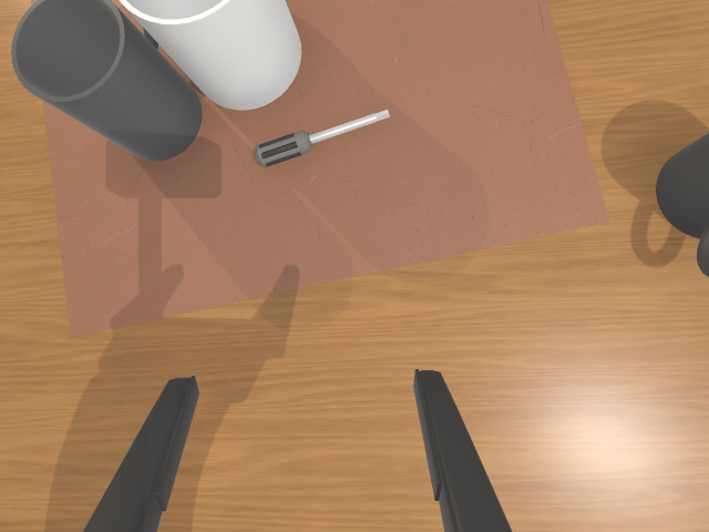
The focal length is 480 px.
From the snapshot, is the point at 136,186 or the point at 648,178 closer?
the point at 648,178

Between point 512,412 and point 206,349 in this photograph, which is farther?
point 206,349

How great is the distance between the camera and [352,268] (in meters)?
0.355

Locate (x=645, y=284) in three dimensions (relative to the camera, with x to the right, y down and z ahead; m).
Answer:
(0.201, 0.013, 0.330)

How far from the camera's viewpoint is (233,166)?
37.5 cm

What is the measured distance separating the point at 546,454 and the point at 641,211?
182 millimetres

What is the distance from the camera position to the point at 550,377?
330 millimetres

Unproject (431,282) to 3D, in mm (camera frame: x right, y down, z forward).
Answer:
(56, 12, 347)

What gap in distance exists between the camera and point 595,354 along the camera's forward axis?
329 mm

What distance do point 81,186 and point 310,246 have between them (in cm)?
19.8

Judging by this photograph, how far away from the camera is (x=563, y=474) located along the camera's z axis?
0.322m

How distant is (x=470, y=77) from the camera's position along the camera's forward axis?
1.185ft

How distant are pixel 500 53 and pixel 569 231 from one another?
0.144 m

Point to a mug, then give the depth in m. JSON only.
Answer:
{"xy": [130, 91], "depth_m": 0.297}

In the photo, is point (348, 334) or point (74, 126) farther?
point (74, 126)

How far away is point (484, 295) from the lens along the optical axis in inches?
13.46

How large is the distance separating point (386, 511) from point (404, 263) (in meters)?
0.175

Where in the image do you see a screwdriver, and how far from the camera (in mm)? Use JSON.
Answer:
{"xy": [306, 141], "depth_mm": 353}

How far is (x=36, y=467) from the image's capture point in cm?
36.7
